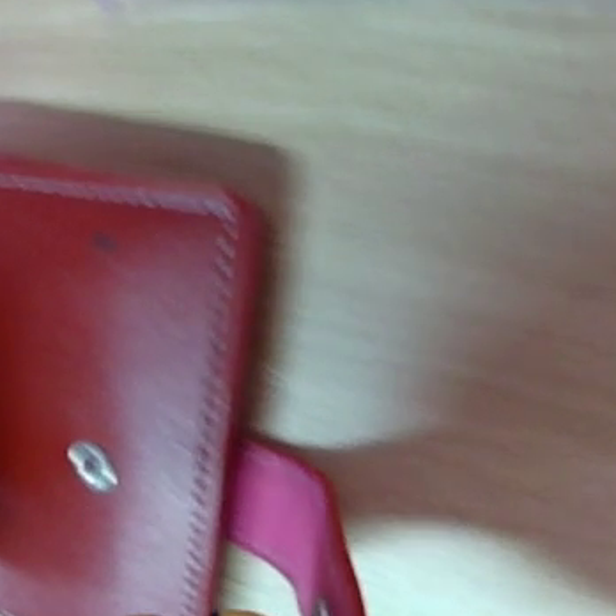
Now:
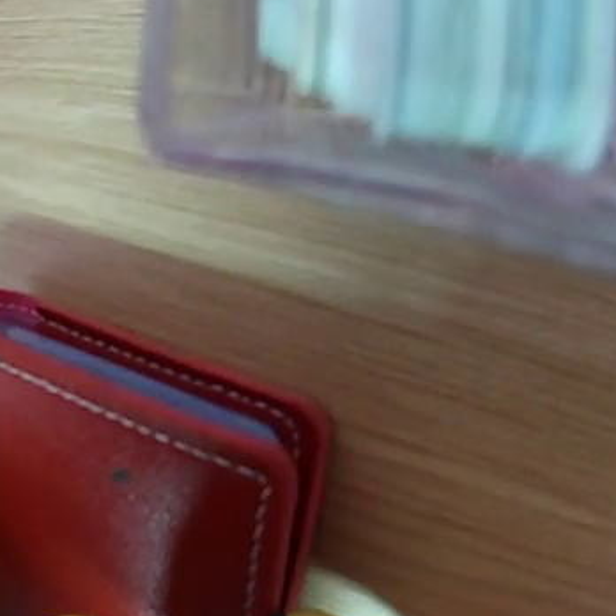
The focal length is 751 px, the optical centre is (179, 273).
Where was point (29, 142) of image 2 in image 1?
out of view
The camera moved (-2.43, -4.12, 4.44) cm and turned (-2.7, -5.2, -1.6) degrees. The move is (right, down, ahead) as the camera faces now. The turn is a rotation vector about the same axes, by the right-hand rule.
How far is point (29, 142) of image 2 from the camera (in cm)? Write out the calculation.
In image 1: out of view, so can't triangulate
Depth by eye ≈ 13.1 cm
